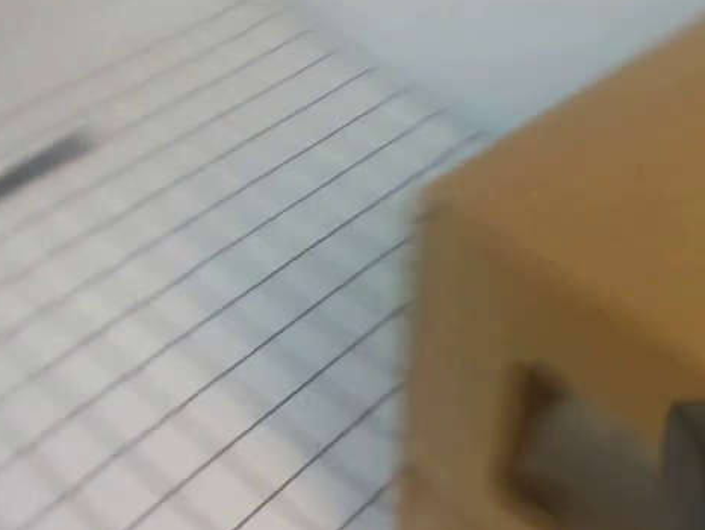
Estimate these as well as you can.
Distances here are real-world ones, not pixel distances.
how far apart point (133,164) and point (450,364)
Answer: It comes to 21.8 inches.
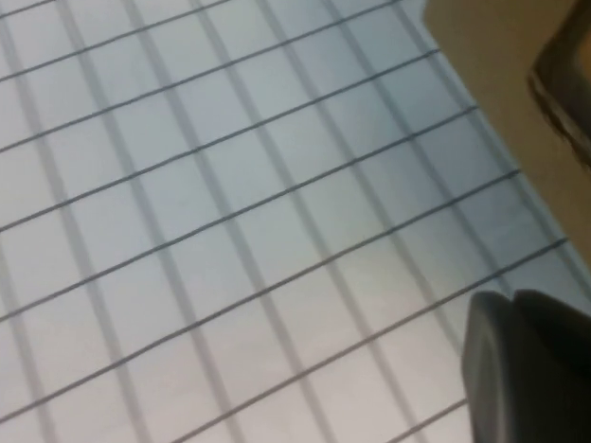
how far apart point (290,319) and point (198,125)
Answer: It comes to 5.1 inches.
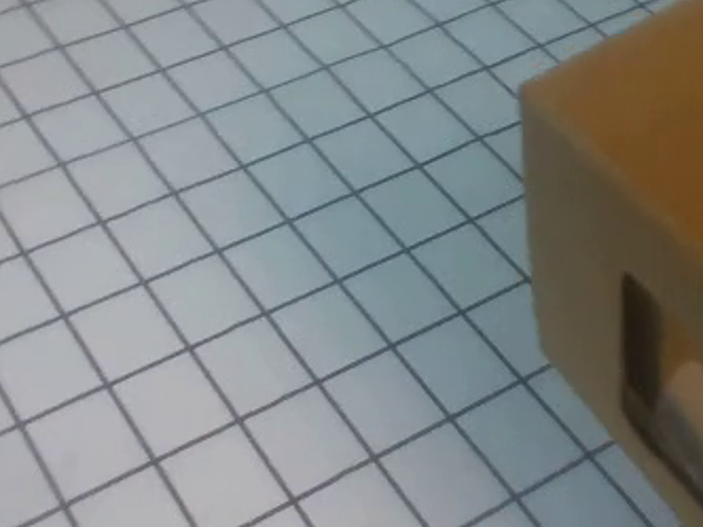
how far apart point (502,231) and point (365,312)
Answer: It comes to 3.5 inches.
